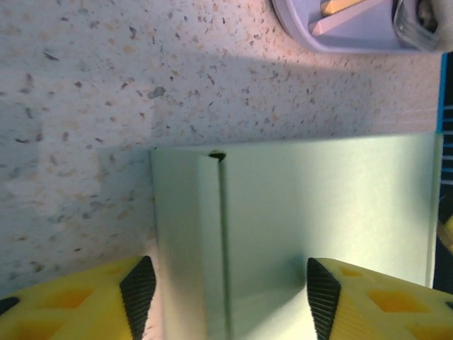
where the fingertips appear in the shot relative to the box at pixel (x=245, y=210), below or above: below
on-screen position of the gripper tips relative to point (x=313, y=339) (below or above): above
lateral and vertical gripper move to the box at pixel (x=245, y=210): right 0.4 cm / up 2.7 cm
